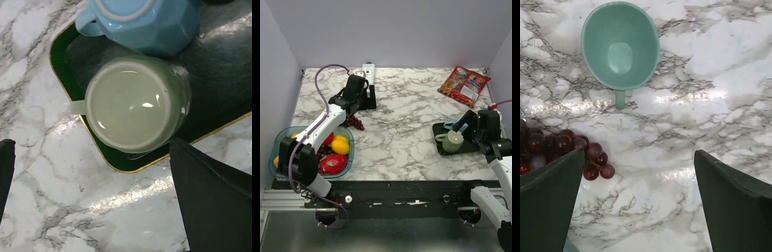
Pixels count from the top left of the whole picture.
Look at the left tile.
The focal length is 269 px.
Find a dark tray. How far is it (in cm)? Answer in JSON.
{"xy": [244, 81], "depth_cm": 26.1}
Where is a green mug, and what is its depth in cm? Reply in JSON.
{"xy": [134, 104], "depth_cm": 21.3}
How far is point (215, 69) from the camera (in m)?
0.271
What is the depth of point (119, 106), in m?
0.219
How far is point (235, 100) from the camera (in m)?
0.266
